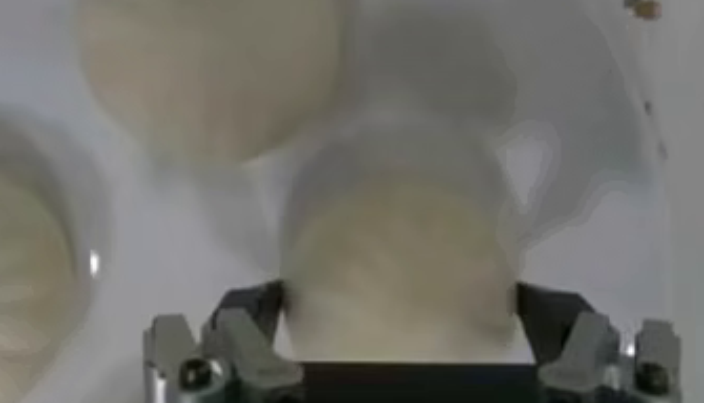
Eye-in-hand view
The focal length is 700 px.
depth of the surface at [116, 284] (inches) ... 9.2
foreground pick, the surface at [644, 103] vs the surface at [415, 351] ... surface at [415, 351]
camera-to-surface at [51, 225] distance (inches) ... 8.4
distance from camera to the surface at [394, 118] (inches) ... 9.5
